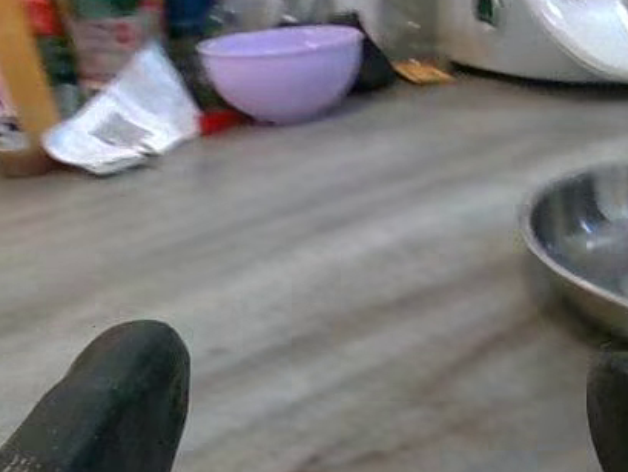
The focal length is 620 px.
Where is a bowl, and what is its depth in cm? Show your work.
Position in the image: (284, 74)
Endpoints: (212, 82), (359, 69)
Size in pixels = √((359 - 212)² + (82 - 69)²) = 148 px
True size ≈ 12.6 cm
Distance = focal length · true size / size in pixels = 620 · 12.6 / 148 = 52.8 cm
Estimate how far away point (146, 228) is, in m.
0.366
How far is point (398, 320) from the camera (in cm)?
25.7
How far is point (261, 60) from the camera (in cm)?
48.9
